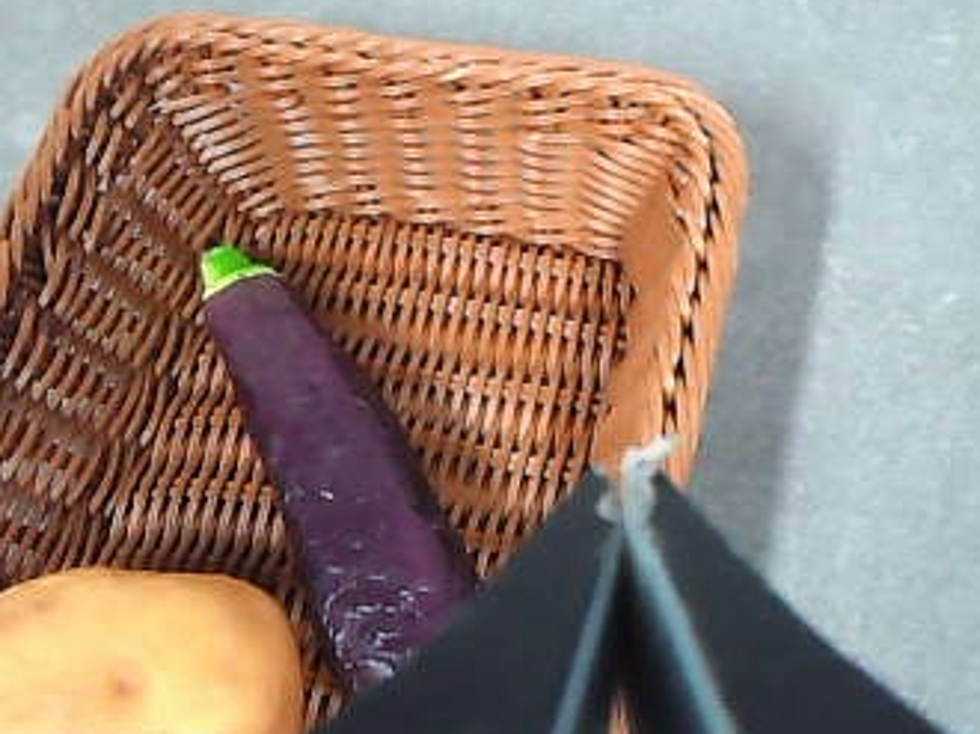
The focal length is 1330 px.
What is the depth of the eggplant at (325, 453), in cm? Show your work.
Real size ≈ 3.3 cm
Edges: (272, 477), (397, 422)
Size in pixels = √((397 - 272)² + (477 - 422)²) = 137 px
Distance from the camera = focal length · real size / size in pixels = 1330 · 3.3 / 137 = 32.0 cm
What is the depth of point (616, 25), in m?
0.45
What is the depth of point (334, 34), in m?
0.38
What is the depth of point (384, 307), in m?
0.40
